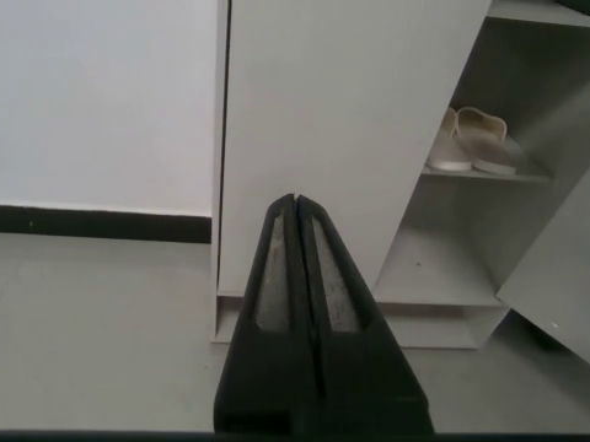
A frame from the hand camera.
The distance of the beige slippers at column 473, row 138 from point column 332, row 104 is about 33.8 cm.
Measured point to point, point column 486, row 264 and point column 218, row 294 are 50.5 cm apart.
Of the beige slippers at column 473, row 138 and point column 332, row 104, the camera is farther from the beige slippers at column 473, row 138.
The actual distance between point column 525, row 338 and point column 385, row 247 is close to 47.2 cm.
